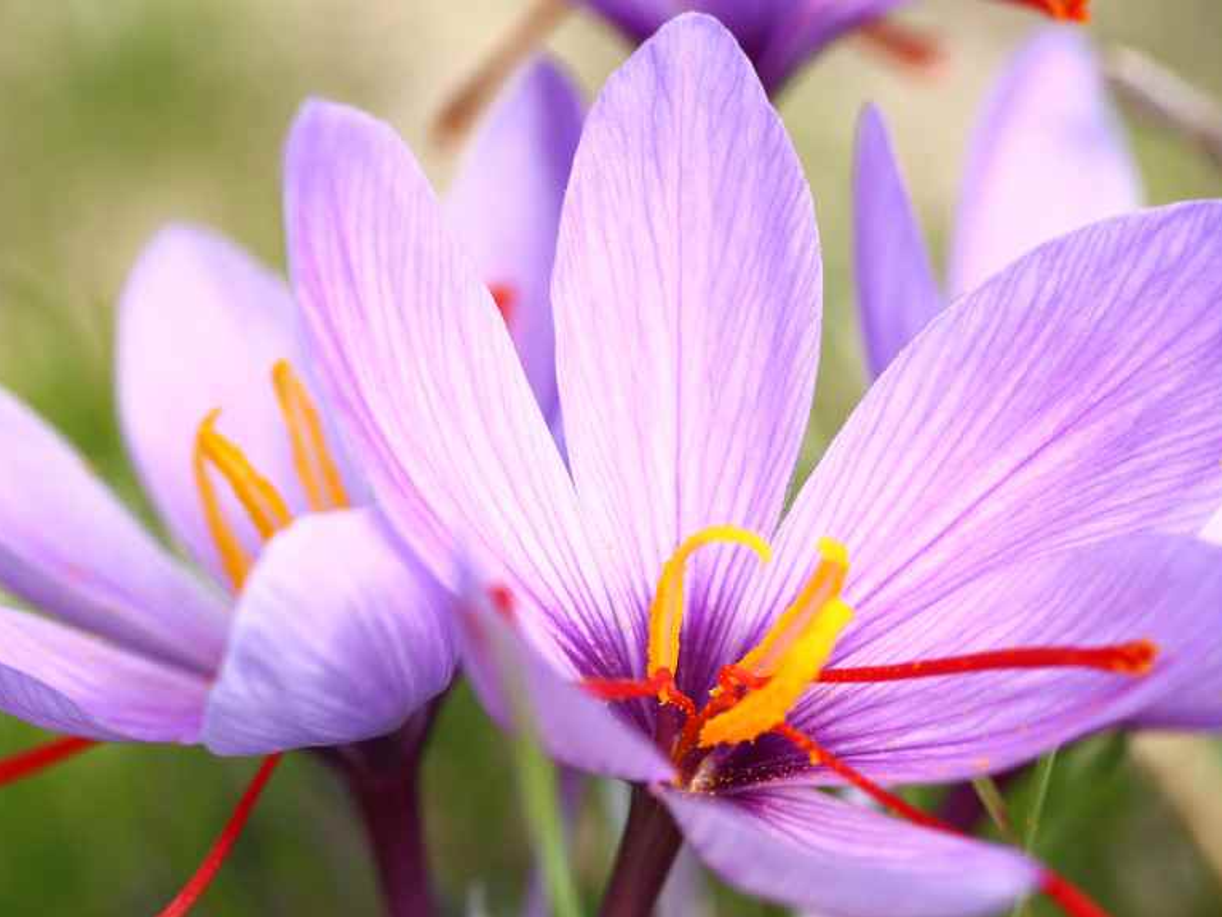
* **more distant: the point at <166, 297> or the yellow stamen at <789, 654>:** the point at <166, 297>
* **camera-to-pale lilac petal at <682, 313> distance:** 0.164 m
* **point-to-point distance the pale lilac petal at <682, 313>–the yellow stamen at <789, 654>:** 0.023 m
* **the saffron flower at <871, 561> z-depth:** 0.163 m
* **the red saffron thread at <1007, 658> depth (from camera):** 0.151 m
* **measured depth of the point at <660, 224>:** 0.161 m
